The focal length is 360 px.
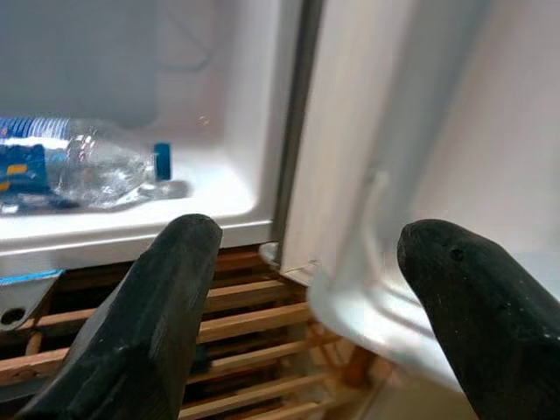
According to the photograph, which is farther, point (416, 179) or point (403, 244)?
point (416, 179)

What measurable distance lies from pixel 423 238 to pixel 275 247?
211 millimetres

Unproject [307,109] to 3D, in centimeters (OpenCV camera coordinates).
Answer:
(1.5, -5.1, 18.9)

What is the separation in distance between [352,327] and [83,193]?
0.680 ft

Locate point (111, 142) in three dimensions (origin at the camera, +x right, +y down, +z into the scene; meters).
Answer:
(-0.129, -0.049, 0.270)

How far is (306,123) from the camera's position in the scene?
0.191 m

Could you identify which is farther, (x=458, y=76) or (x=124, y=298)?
(x=458, y=76)

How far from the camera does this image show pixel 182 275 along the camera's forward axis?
71mm

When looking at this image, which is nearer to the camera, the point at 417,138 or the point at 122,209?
the point at 417,138

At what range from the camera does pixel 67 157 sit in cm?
25.0

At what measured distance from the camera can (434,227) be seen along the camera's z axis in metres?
0.087

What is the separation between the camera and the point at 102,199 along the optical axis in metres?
0.258

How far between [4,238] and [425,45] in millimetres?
273

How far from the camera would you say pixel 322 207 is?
182 millimetres

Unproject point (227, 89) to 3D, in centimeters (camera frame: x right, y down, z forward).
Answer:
(-5.1, -11.3, 34.6)

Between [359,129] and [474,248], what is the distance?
85 millimetres

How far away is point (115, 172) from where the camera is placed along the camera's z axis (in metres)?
0.262

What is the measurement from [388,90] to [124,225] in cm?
20.9

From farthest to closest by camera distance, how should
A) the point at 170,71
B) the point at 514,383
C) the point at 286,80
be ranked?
1. the point at 170,71
2. the point at 286,80
3. the point at 514,383

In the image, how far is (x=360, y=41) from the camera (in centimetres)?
13.8

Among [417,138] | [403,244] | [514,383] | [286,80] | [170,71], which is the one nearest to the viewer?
[514,383]

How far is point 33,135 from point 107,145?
0.151ft

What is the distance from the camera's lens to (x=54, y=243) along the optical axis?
24.5 centimetres
